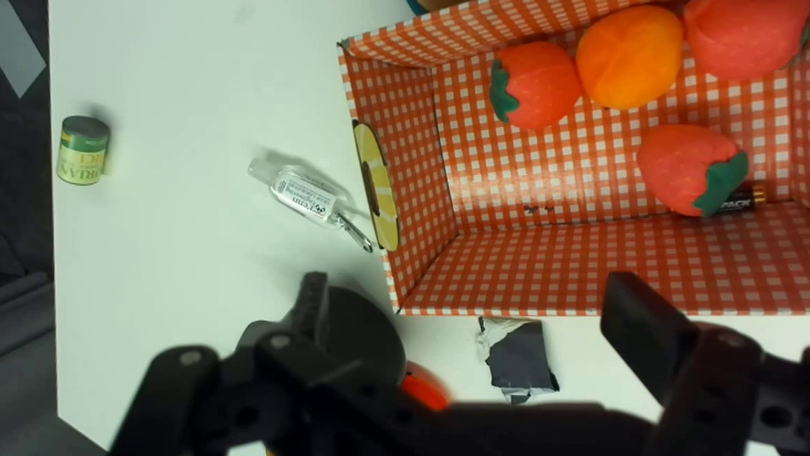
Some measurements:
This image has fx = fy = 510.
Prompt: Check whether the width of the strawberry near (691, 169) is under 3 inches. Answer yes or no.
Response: yes

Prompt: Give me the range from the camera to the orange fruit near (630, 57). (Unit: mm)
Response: 289 millimetres

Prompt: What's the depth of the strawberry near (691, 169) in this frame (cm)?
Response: 28.8 centimetres

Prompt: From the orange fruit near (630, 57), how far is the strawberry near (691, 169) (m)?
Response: 0.072 metres

